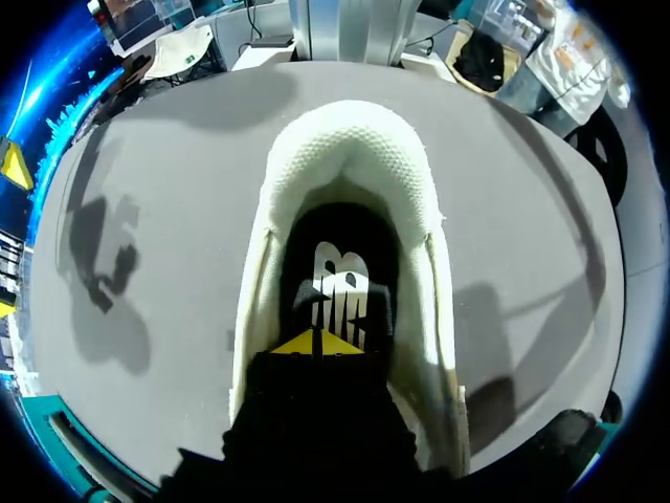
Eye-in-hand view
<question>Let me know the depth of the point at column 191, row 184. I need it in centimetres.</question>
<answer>17.7 cm</answer>
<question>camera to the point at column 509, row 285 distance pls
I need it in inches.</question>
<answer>6.1 in</answer>
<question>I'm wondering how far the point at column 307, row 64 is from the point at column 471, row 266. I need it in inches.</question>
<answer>12.3 in</answer>
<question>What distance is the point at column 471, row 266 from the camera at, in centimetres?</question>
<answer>15.9 cm</answer>
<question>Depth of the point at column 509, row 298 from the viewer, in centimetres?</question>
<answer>15.1 cm</answer>
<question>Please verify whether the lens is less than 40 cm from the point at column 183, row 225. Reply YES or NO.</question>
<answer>YES</answer>
